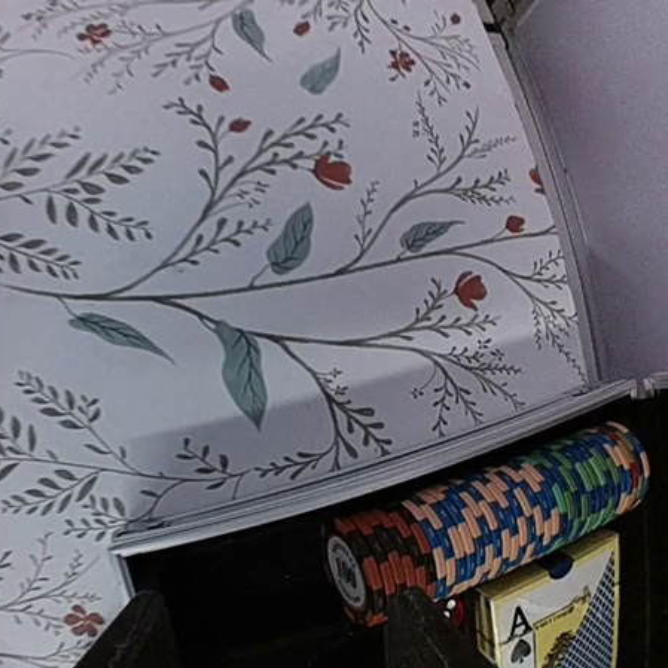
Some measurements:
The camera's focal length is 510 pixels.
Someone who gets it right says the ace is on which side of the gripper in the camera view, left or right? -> right
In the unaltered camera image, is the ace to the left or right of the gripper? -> right
